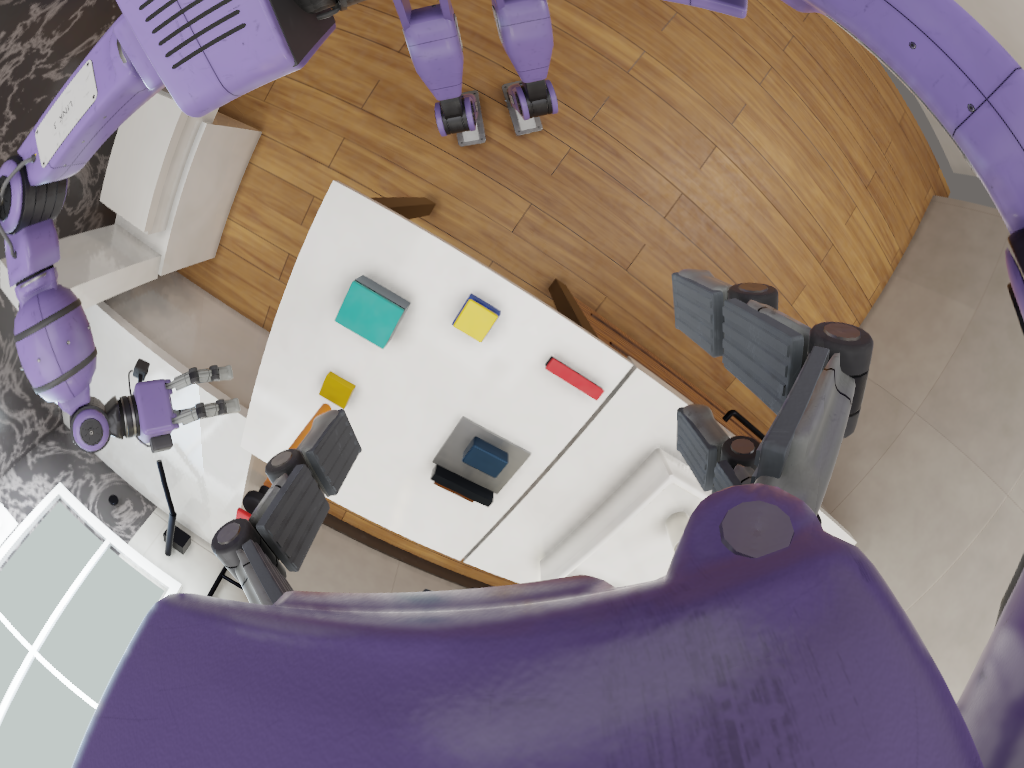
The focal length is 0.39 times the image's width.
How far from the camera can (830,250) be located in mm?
1370

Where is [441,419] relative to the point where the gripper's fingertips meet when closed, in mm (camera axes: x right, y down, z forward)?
(-137, 63, 621)

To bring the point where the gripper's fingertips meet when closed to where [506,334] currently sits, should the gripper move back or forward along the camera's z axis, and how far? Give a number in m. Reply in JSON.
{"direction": "forward", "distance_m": 0.545}

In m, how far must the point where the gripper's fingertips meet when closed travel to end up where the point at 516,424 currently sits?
0.631

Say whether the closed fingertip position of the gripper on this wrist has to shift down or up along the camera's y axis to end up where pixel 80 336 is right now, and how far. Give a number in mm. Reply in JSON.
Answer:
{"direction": "up", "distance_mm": 67}

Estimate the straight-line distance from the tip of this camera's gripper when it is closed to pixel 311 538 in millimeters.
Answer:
85

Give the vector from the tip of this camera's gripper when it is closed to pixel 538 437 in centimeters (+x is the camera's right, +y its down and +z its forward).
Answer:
(5.4, 10.0, 64.1)

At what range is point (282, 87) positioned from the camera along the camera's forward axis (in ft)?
3.559

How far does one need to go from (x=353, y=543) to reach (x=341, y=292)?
71.08 inches

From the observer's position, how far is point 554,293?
53.51 inches

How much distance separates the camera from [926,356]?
108.8cm

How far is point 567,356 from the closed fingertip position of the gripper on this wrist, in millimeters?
575

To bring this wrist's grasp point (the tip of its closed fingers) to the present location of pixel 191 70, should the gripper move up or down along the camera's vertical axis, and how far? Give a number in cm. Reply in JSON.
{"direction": "up", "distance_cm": 23.9}

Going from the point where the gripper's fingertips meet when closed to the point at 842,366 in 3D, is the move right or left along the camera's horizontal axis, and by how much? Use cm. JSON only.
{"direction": "right", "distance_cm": 6.5}

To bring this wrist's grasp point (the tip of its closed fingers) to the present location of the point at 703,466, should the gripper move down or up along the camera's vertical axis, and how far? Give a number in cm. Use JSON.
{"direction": "down", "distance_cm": 2.3}

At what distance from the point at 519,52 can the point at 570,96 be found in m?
0.684

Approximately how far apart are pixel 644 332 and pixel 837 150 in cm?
133.0

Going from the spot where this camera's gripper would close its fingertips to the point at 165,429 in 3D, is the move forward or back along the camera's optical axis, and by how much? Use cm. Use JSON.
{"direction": "forward", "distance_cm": 27.5}

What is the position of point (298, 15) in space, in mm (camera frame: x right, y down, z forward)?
(-166, -287, 182)

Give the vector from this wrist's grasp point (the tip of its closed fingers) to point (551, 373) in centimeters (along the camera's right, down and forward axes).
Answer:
(7.3, -2.5, 57.9)
